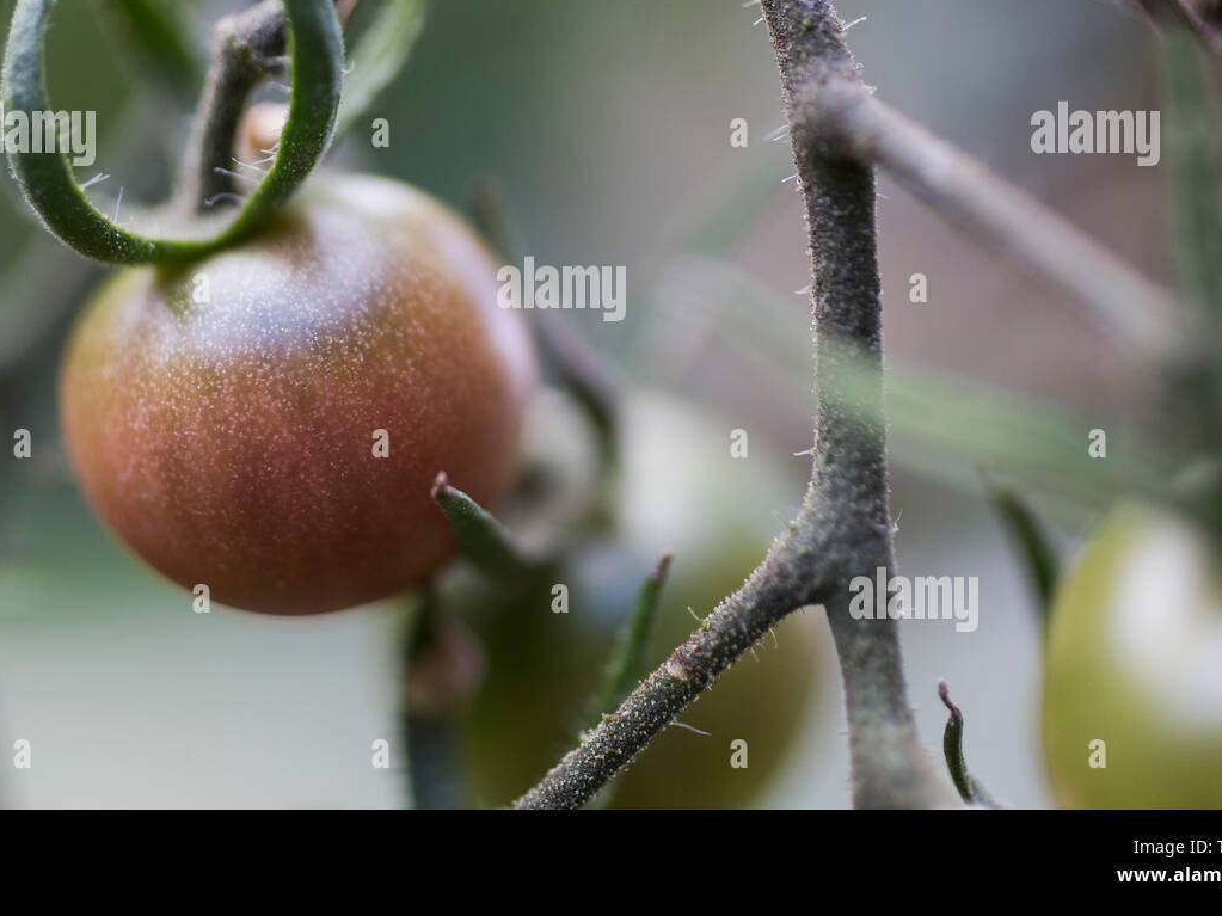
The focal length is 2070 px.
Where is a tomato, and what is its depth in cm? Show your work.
Position in the image: (302, 400)
Edge pixels: (88, 498), (516, 312)
Size in pixels = sqrt((516 - 88)^2 + (498 - 312)^2) = 467 px
Real size ≈ 2.8 cm
Depth = focal length * real size / size in pixels = 2070 * 2.8 / 467 = 12.4 cm
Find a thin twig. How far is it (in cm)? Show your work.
Position in the image: (1001, 216)
Edge pixels: (811, 88), (1178, 340)
Size in pixels = sqrt((1178 - 811)^2 + (340 - 88)^2) = 445 px
Real size ≈ 2.3 cm
Depth = focal length * real size / size in pixels = 2070 * 2.3 / 445 = 10.7 cm
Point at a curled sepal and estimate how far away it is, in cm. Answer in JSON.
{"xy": [302, 49], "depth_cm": 11.2}
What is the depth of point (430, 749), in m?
0.143
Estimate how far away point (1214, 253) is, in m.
0.144
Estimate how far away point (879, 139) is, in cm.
10.4
